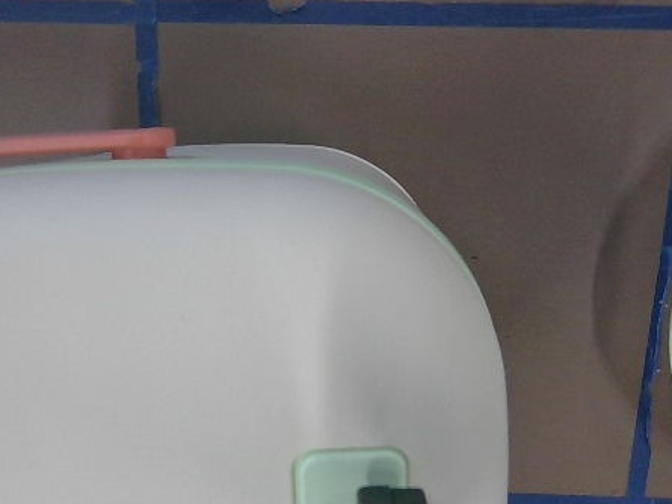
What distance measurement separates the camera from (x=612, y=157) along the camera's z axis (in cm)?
31.9

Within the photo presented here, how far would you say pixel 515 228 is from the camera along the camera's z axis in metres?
0.327

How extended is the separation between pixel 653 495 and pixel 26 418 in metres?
0.318

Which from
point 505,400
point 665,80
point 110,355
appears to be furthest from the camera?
point 665,80

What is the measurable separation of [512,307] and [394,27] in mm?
141

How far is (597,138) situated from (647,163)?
1.03 inches

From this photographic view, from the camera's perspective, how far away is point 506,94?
31.4 cm

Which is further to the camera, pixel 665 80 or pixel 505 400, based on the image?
pixel 665 80

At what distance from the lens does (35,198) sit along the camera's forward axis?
16.0 cm

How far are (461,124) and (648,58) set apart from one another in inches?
3.39

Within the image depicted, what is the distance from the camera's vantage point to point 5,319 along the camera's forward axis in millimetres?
154

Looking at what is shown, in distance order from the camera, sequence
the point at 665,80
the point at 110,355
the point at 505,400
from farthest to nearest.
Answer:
the point at 665,80
the point at 505,400
the point at 110,355

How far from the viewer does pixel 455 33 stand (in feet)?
1.016

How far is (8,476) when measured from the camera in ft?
0.524

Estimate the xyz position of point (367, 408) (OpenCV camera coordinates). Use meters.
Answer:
(0.007, 0.035, 0.155)

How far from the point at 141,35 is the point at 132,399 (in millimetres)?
210

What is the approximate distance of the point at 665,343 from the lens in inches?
13.24

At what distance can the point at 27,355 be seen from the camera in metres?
0.155

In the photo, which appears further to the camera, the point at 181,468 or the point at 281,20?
the point at 281,20

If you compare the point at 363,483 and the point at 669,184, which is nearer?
the point at 363,483

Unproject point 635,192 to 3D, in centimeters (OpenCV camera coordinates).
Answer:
(13.8, -2.8, 32.2)

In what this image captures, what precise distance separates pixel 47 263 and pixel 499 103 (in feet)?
0.732

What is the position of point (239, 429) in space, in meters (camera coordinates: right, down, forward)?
(-0.022, 0.040, 0.155)
